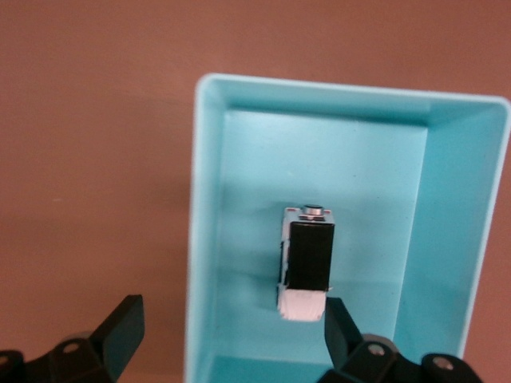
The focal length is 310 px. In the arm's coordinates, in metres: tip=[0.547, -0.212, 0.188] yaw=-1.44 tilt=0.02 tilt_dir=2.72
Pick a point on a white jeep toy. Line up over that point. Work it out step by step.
White jeep toy: pixel (306, 272)
Where the gripper would land: (247, 223)
Error right in the picture ~ 0.059 m
Error up in the picture ~ -0.037 m
Picture right, in the arm's axes = (cos(yaw), sin(yaw)) = (cos(-1.44), sin(-1.44)) = (0.130, -0.991)
Picture up, in the arm's axes = (-sin(yaw), cos(yaw)) = (0.991, 0.130)
Move = error right * picture right + error up * picture up = 0.059 * (0.130, -0.991) + (-0.037) * (0.991, 0.130) = (-0.029, -0.063) m
Goal = tip + move = (0.547, -0.212) + (-0.029, -0.063) = (0.518, -0.275) m
Distance to move = sqrt((-0.029)**2 + (-0.063)**2) = 0.069 m
Lined up to begin with (within 0.02 m)? 0.069 >= 0.02, so no
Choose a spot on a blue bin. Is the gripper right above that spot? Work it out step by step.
Blue bin: pixel (206, 199)
Where the gripper would land: (247, 223)
Error right in the picture ~ -0.034 m
Error up in the picture ~ 0.039 m
Picture right, in the arm's axes = (cos(yaw), sin(yaw)) = (cos(-1.44), sin(-1.44)) = (0.130, -0.991)
Picture up, in the arm's axes = (-sin(yaw), cos(yaw)) = (0.991, 0.130)
Move = error right * picture right + error up * picture up = -0.034 * (0.130, -0.991) + 0.039 * (0.991, 0.130) = (0.034, 0.039) m
Goal = tip + move = (0.547, -0.212) + (0.034, 0.039) = (0.581, -0.173) m
Distance to move = sqrt(0.034**2 + 0.039**2) = 0.052 m
Lined up (within 0.02 m)? 0.052 >= 0.02, so no
